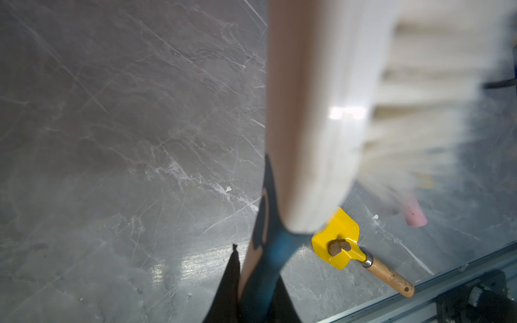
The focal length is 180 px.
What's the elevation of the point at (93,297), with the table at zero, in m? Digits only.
0.000

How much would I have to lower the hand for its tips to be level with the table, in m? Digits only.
0.140

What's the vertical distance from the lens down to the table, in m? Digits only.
0.233

